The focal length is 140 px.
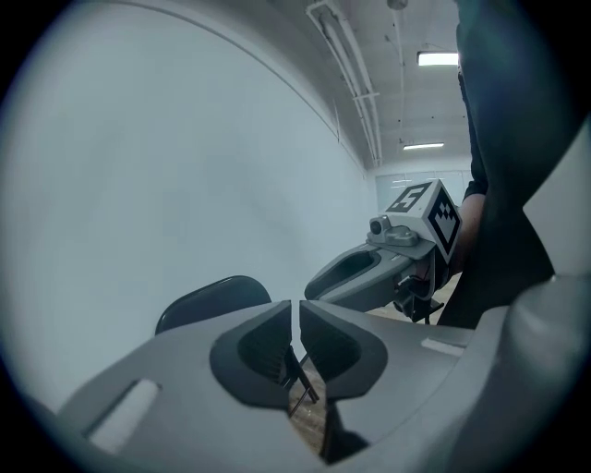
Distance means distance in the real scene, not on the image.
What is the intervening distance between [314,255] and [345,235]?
2.859ft

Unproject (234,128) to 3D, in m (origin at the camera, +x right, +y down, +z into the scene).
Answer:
(-0.247, -0.431, 0.471)

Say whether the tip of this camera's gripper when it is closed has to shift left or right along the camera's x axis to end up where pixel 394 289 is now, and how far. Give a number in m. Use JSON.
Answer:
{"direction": "right", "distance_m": 0.096}

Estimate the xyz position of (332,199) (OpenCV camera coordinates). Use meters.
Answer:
(0.391, -0.341, 1.346)

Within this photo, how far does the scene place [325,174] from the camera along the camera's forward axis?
3.947 ft

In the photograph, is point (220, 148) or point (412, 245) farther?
point (220, 148)

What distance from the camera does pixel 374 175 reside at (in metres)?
4.24

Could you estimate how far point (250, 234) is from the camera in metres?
0.57

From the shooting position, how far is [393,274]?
0.12 metres

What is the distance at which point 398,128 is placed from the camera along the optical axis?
2.92 metres

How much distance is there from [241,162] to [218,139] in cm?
12.8

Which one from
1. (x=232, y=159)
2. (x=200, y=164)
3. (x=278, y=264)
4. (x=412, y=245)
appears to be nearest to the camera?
(x=412, y=245)

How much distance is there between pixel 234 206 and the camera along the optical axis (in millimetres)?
501

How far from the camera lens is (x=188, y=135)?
0.34m

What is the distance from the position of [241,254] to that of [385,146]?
5.59 meters

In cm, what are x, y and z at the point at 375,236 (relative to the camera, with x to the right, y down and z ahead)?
(12.1, 0.6, 18.9)

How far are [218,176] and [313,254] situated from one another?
787mm

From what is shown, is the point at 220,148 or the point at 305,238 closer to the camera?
the point at 220,148

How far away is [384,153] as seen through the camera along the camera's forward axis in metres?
3.89

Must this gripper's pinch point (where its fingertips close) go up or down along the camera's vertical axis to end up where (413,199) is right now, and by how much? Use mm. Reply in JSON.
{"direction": "up", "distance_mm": 98}

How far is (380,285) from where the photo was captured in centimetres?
11.8

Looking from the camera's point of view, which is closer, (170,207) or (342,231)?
(170,207)

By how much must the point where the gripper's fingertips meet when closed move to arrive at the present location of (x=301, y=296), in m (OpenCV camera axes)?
(0.043, 0.364, 0.763)

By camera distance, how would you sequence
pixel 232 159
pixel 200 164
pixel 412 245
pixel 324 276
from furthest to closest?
pixel 232 159, pixel 200 164, pixel 324 276, pixel 412 245

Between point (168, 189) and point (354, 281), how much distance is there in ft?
1.63

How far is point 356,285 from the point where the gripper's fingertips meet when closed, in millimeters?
53

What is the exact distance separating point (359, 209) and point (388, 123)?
110.48 inches
